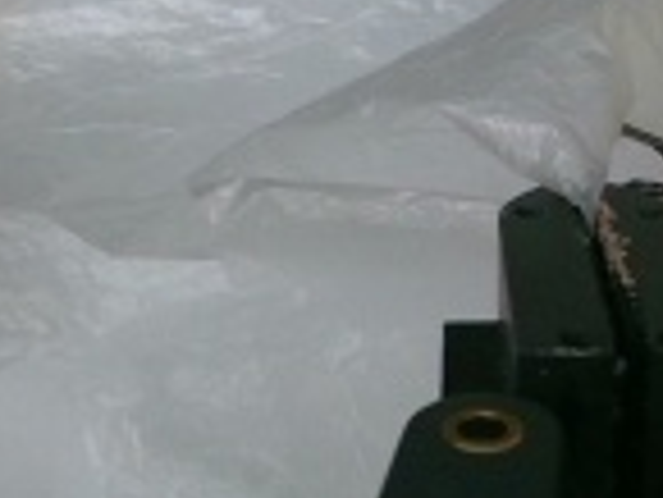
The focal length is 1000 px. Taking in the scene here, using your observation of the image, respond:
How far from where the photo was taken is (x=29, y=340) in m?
0.249

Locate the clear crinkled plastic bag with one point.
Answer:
(317, 6)

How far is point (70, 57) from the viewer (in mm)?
272

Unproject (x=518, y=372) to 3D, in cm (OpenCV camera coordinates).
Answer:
(1.5, 1.0, 7.8)

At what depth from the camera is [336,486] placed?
19.9 centimetres

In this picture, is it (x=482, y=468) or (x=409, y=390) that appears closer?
(x=482, y=468)

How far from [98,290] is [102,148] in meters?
0.038

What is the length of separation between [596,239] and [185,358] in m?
0.139

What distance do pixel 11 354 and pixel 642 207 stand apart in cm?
18.3

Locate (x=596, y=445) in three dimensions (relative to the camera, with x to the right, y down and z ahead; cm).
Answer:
(2.1, 1.5, 7.6)

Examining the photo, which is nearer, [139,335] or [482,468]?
[482,468]

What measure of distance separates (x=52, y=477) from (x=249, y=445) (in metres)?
0.047

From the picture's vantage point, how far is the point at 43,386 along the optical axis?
0.793 feet

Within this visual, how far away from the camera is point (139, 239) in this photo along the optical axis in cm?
23.9

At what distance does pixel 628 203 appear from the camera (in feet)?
0.353

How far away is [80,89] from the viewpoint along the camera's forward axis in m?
0.268

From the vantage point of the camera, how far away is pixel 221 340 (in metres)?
0.224
